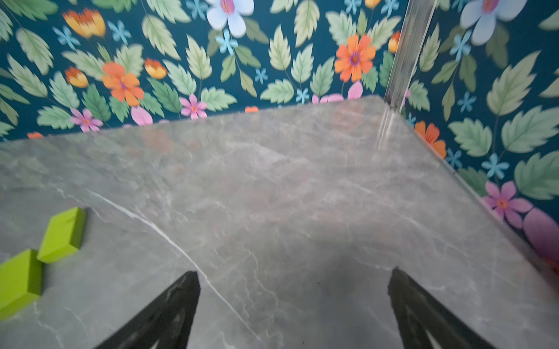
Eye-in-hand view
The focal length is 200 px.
Robot, how far are your fingertips from the lime-green block @ [61, 244]?
Answer:
Around 12 inches, I'd say.
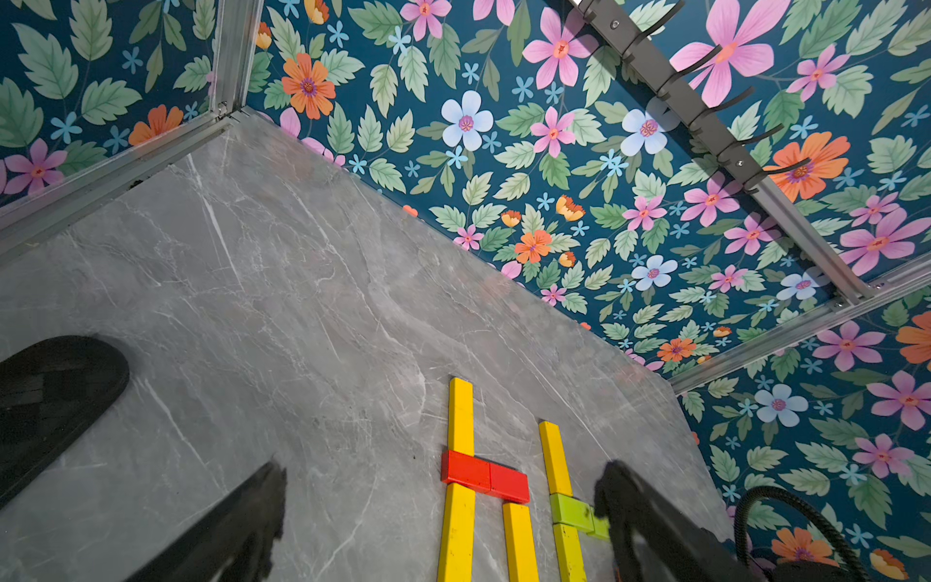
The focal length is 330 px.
Robot, how far are your fingertips from the red block @ [463, 469]?
Answer:
Around 12 inches, I'd say.
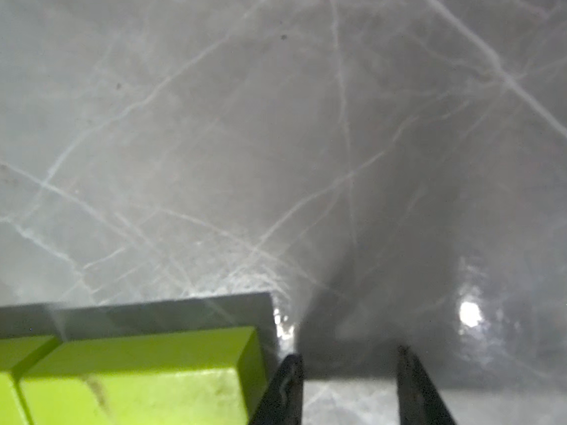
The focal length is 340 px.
Robot, how far are your fingertips from the outer lime block @ [147, 402]?
Answer:
Around 2 inches, I'd say.
